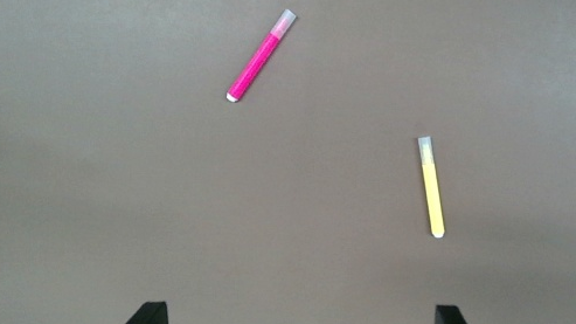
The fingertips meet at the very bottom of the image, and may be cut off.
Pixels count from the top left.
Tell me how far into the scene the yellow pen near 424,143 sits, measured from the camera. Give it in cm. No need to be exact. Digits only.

57

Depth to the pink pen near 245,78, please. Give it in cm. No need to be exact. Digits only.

56

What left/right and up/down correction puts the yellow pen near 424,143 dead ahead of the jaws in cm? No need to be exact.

13 to the right, then 2 up

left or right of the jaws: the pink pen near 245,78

left

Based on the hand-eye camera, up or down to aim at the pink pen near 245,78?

up

